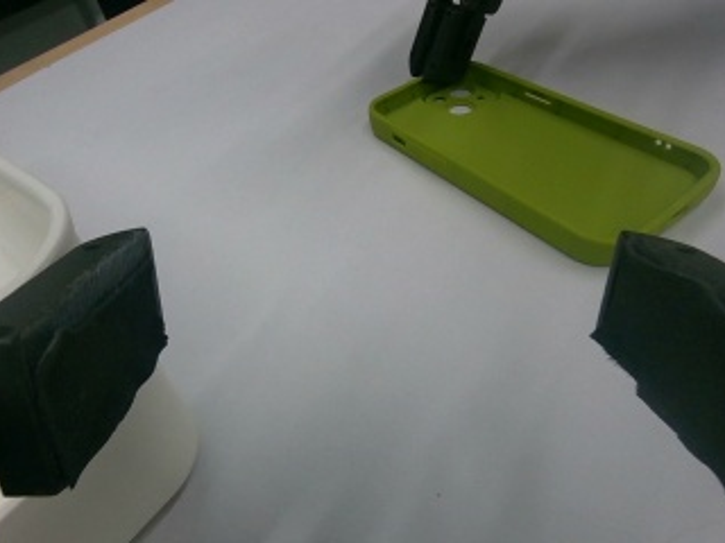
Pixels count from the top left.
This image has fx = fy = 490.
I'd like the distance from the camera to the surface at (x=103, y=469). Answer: 10.2cm.
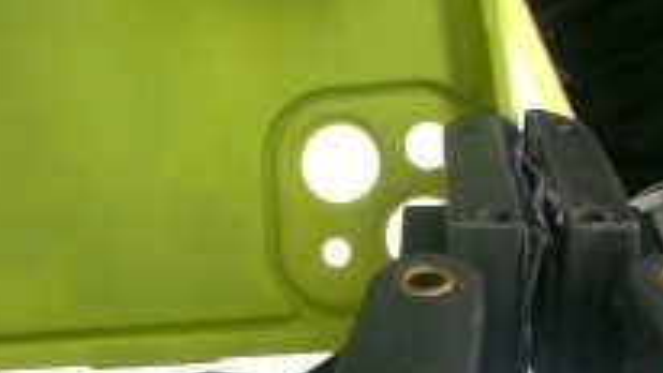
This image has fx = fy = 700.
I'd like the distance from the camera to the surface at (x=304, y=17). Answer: 10.1cm.
